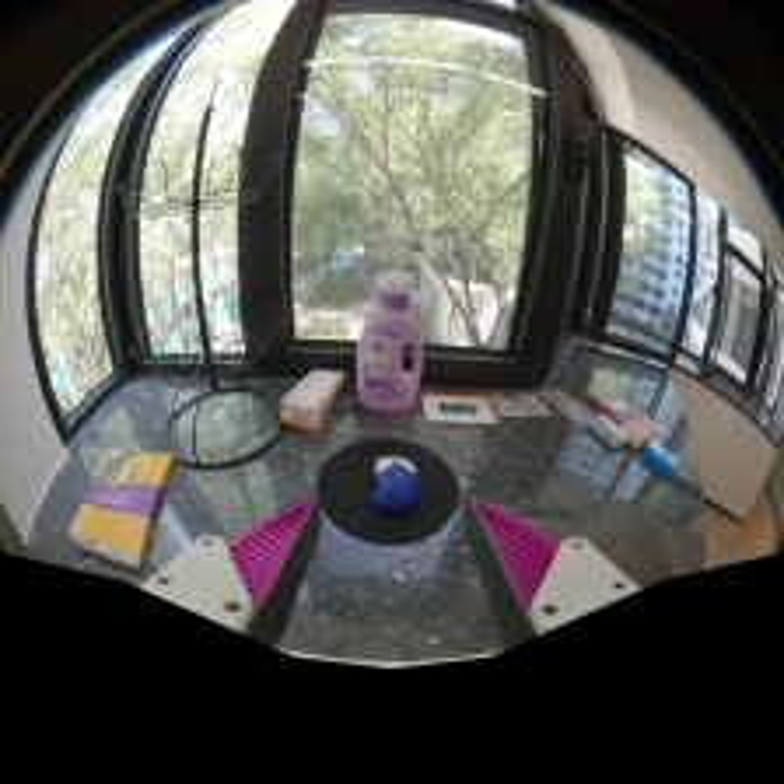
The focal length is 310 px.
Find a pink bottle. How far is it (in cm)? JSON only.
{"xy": [383, 383], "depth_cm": 59.2}
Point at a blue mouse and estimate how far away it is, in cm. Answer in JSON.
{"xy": [397, 488], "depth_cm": 39.2}
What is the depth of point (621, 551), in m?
0.321
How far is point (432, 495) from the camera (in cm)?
44.1
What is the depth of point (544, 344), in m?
0.690
